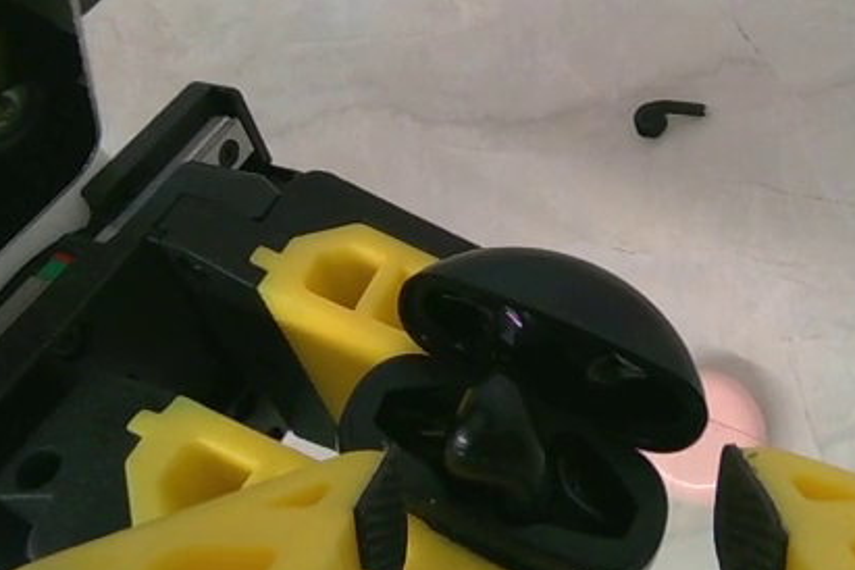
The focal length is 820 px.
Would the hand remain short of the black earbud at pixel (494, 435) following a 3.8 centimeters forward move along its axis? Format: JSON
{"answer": false}
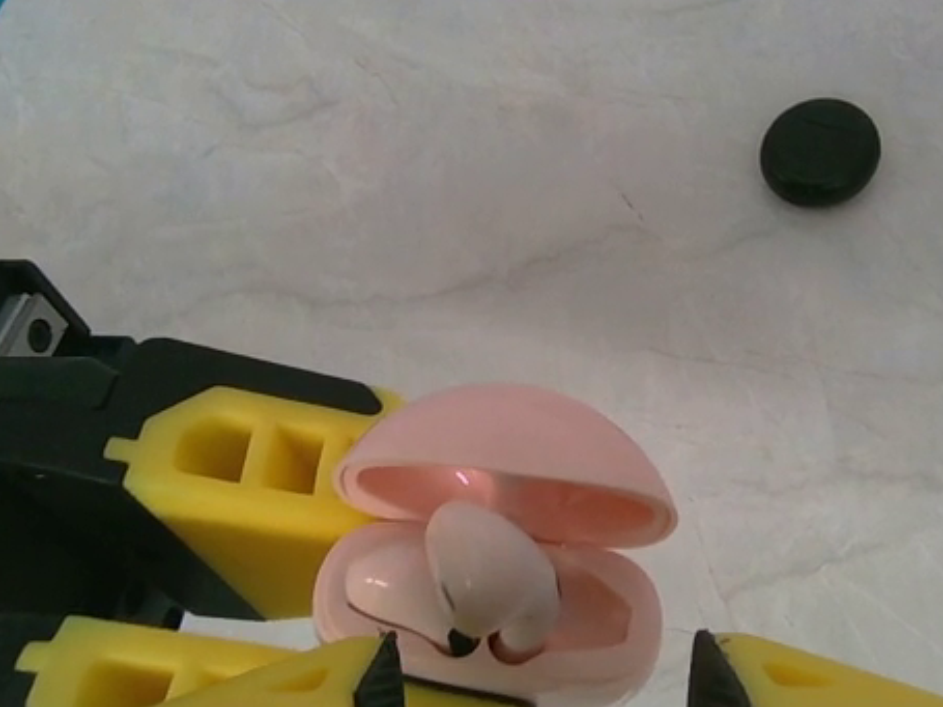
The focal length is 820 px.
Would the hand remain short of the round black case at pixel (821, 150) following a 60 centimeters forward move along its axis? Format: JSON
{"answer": false}
